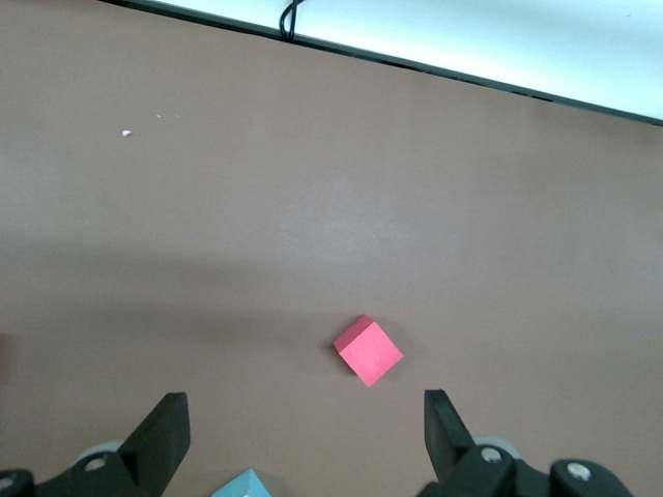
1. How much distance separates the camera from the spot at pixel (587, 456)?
600 mm
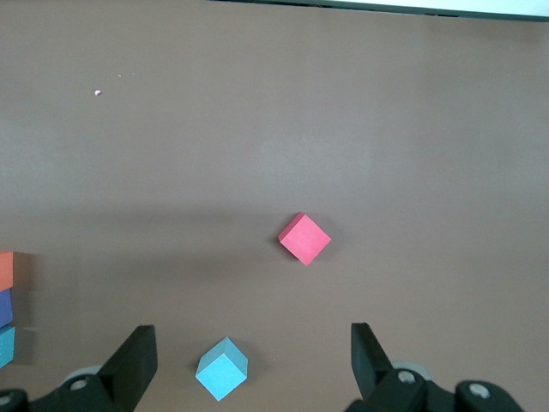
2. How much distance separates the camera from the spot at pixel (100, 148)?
557 mm
